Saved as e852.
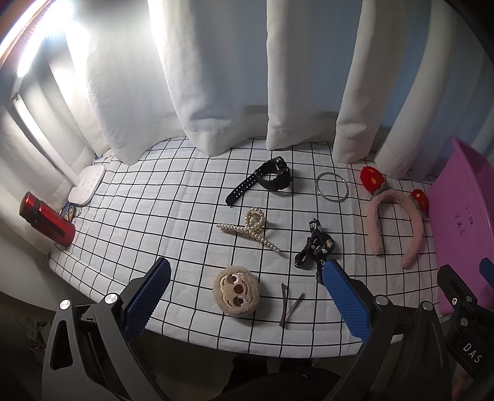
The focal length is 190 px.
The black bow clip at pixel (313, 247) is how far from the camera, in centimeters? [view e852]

28.2

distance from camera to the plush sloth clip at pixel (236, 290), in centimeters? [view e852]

24.2

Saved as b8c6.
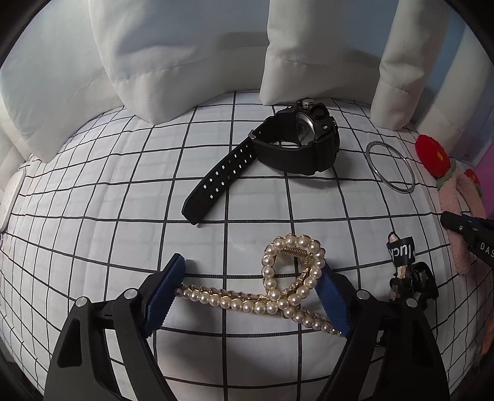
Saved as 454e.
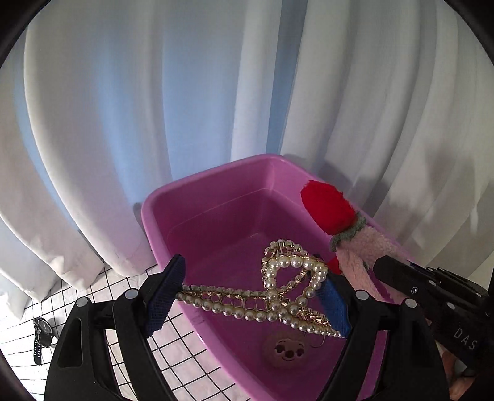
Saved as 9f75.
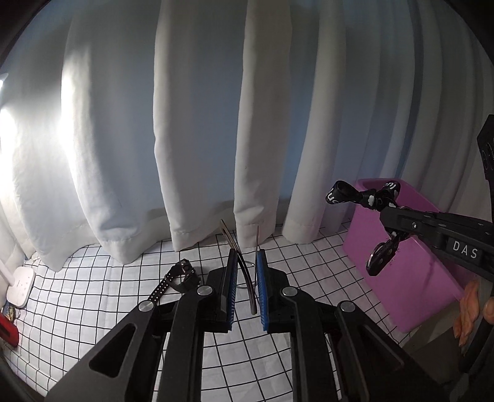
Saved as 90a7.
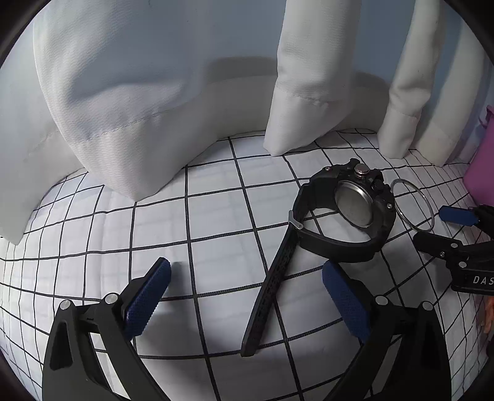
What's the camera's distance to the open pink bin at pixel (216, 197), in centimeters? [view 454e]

29.6

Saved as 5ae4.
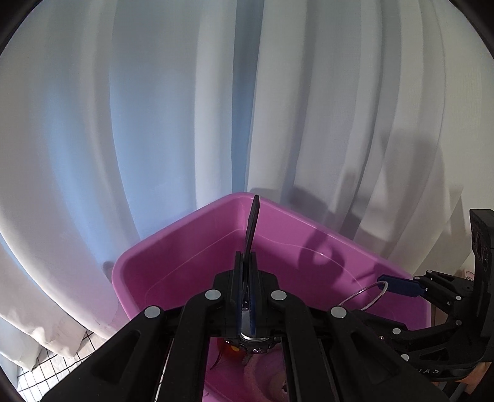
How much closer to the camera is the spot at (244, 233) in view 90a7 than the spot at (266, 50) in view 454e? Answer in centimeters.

7.7

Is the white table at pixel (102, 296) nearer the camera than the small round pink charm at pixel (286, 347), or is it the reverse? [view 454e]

small round pink charm

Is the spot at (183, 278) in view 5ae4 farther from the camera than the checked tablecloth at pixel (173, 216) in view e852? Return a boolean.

False

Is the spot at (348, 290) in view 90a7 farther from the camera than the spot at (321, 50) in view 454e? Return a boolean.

False

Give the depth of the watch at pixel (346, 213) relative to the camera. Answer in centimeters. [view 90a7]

11.8

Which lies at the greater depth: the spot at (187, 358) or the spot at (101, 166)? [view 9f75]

spot at (101, 166)

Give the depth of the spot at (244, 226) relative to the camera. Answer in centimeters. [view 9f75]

41.0

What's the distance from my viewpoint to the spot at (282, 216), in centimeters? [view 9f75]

50.3

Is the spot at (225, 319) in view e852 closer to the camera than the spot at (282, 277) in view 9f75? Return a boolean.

False

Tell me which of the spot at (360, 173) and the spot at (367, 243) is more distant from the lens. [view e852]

spot at (360, 173)

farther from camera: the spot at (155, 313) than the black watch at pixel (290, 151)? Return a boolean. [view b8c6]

False

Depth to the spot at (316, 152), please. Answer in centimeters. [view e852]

40.6

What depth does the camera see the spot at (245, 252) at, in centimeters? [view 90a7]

12.2

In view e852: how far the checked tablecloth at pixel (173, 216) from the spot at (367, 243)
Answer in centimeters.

37.2

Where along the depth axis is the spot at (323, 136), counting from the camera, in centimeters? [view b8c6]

11.3

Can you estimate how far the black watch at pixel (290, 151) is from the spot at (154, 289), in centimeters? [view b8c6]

11.2

